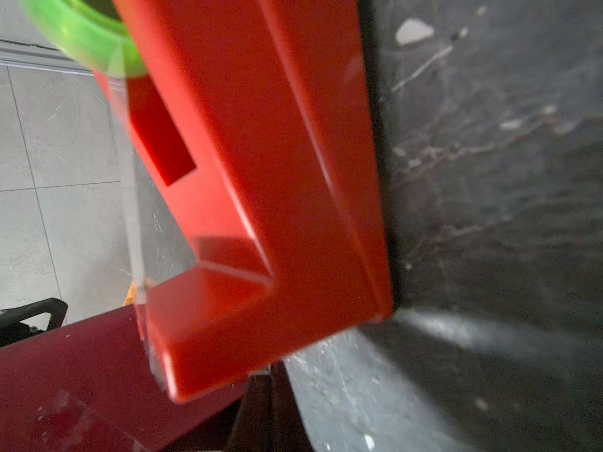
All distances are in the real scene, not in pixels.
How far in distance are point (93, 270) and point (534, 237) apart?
828 mm

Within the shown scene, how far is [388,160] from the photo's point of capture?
7.8 centimetres

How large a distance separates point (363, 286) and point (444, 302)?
22 millimetres

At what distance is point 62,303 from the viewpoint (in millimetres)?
204

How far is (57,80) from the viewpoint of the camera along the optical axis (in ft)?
1.852

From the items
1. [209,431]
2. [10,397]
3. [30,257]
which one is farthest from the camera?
[30,257]

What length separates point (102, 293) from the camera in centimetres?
62.8

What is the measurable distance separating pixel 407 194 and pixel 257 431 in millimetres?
70

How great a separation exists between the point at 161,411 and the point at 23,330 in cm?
19.2

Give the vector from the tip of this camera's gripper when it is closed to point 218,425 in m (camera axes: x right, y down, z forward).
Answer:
(-0.039, 0.064, 0.057)

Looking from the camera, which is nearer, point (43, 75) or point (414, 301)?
point (414, 301)

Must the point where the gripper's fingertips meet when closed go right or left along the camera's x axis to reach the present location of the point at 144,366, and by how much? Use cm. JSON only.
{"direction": "left", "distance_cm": 7.6}

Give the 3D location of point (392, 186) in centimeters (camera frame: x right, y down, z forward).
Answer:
(2.6, -1.1, 7.8)

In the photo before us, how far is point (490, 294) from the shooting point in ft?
0.217

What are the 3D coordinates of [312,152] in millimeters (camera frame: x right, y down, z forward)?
(2, -15, 57)

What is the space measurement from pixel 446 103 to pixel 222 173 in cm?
5.6

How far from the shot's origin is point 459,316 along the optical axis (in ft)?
0.236

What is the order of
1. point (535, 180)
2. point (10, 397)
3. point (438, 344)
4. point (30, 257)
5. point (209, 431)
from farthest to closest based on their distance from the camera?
point (30, 257) > point (209, 431) > point (10, 397) > point (438, 344) > point (535, 180)

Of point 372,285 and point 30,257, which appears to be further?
point 30,257

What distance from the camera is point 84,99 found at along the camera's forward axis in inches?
23.64

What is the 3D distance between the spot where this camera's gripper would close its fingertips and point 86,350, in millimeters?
106

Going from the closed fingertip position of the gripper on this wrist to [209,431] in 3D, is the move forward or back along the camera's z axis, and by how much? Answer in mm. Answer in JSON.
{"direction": "forward", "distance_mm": 52}

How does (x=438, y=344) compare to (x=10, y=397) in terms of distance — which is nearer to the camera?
(x=438, y=344)

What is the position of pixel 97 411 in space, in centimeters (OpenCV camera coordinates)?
(-10.3, 8.8, 11.5)

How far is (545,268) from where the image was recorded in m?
0.058

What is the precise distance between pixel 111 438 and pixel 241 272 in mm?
130

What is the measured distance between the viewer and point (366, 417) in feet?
0.339
